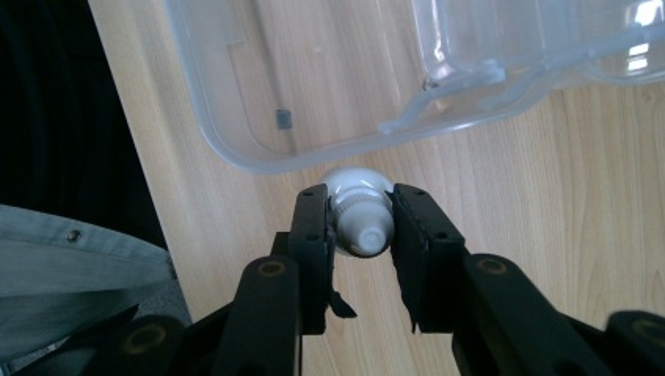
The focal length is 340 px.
**Can you tell how far pixel (554, 223) is from the camera? Answer in mm. Answer in JSON.**
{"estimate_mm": 294}

**the depth at pixel (135, 88)? Answer in mm. Answer in JSON.**
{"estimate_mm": 259}

**Please give distance of pixel (391, 104) from pixel (80, 43). Answer in mm. Answer in JSON.**
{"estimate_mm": 256}

**Range to pixel (391, 104)? Answer in mm. Answer in JSON.**
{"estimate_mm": 271}

**Say the depth of pixel (444, 97). Answer in mm. Answer in JSON.**
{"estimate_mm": 273}

**How far is pixel (391, 296) to pixel (554, 223)? Answer in mm. Answer in JSON.**
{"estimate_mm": 155}

**what depth is pixel (391, 296) at
Answer in mm. Answer in JSON.**
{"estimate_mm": 294}

**distance from pixel (444, 97) to pixel (135, 88)? Answer in mm. Answer in JSON.**
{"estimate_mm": 241}

